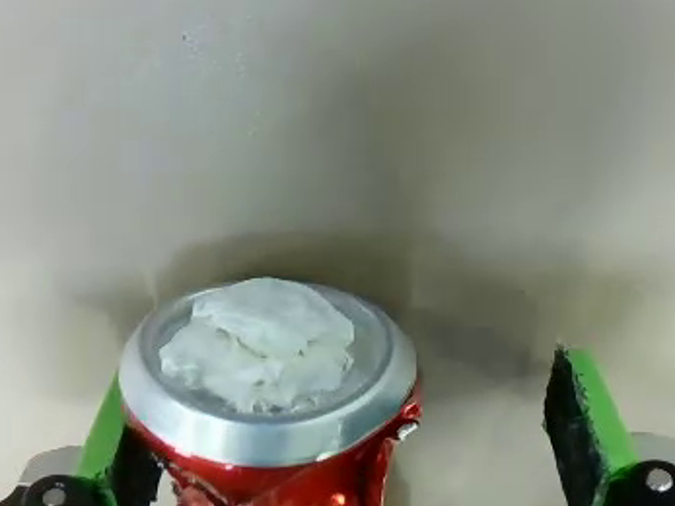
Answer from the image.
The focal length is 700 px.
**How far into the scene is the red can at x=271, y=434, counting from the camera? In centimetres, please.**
Approximately 11.0 centimetres.

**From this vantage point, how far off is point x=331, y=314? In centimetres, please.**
12.3 centimetres or so.

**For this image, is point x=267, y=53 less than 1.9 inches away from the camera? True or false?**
False

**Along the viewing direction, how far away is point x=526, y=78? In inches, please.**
Maybe 4.8 inches.

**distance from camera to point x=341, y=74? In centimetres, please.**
Roughly 12.1 centimetres from the viewpoint.

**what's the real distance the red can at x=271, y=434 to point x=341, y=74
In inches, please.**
About 2.5 inches, straight-line.

